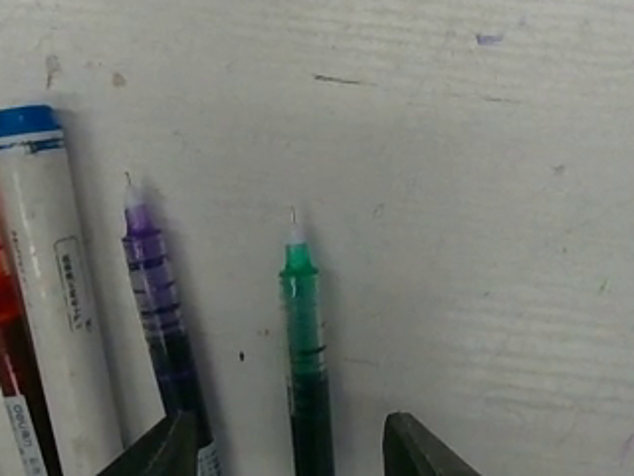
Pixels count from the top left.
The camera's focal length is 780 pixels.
From this vantage point, how far off is the purple pen @ [165, 312] (cm)? Roughly is fine. 17
Judging from the image, how far is the purple pen @ [165, 312] from the green pen @ [310, 342] (cm)? Roughly is fine. 3
Camera distance of the green pen @ [310, 342] (cm)? Roughly is fine. 17
Depth reading at the spot at [155, 201] (cm)? Roughly is fine. 18
